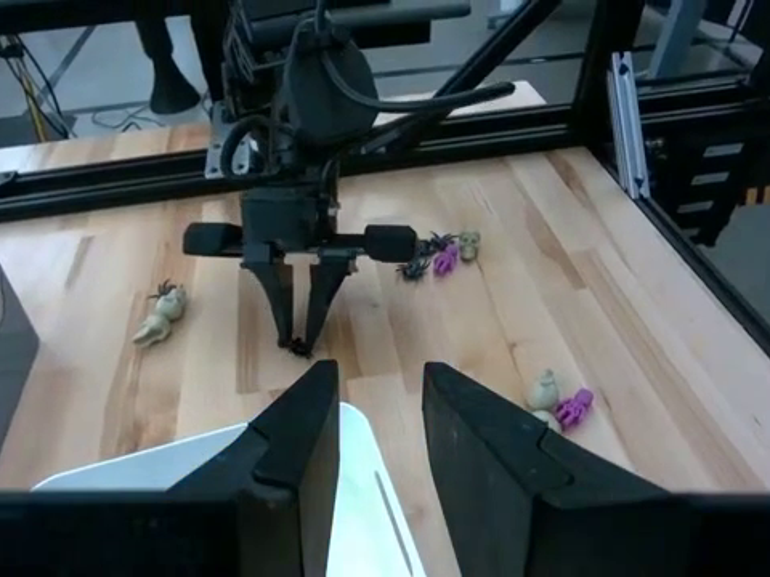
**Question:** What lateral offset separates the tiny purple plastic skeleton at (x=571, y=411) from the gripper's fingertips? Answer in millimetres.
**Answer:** Close to 154 millimetres right.

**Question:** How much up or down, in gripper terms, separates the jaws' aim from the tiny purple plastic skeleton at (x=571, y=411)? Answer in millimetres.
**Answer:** Nudge it 145 millimetres down.

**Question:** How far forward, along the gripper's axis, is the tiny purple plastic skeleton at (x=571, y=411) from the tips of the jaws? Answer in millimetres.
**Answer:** 215 millimetres.

